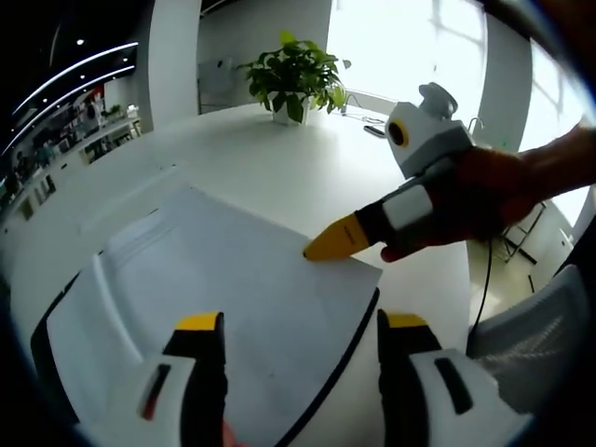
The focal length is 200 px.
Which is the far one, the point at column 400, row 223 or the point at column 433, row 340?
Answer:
point at column 400, row 223
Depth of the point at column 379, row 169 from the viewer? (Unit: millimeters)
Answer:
409
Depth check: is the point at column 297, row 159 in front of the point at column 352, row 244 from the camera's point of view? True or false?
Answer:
False.
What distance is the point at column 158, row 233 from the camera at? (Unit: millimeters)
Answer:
203
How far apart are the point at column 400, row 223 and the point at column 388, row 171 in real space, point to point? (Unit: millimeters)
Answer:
345
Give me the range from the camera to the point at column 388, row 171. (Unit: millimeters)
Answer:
408
